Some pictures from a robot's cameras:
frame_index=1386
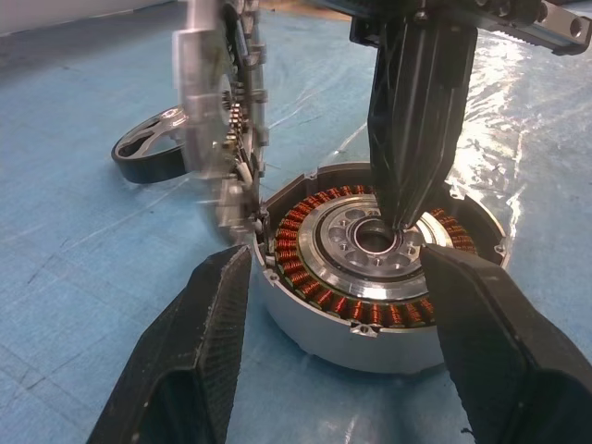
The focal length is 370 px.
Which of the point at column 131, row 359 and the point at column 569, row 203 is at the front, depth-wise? point at column 131, row 359
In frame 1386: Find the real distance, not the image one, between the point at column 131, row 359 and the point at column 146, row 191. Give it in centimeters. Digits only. 16.6
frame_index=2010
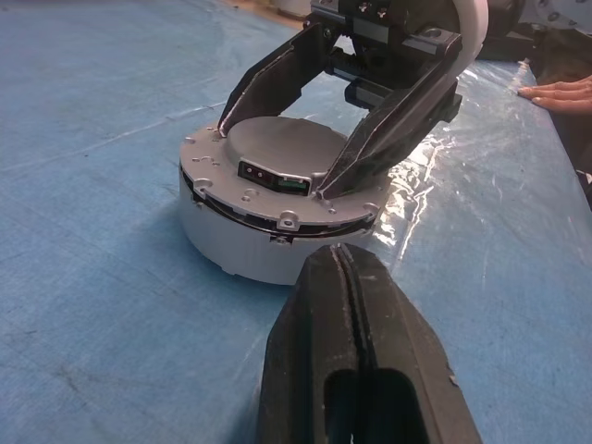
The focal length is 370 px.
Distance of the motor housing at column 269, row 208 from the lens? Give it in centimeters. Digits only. 12.6
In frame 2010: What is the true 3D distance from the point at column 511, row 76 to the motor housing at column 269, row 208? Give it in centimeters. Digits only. 72.0
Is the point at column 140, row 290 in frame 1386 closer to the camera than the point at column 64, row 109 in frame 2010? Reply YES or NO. YES.
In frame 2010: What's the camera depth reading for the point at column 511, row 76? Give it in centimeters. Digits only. 66.3
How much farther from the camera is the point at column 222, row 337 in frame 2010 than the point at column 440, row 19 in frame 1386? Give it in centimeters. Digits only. 2.7
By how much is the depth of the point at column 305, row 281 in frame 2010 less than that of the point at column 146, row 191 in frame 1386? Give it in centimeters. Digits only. 13.6
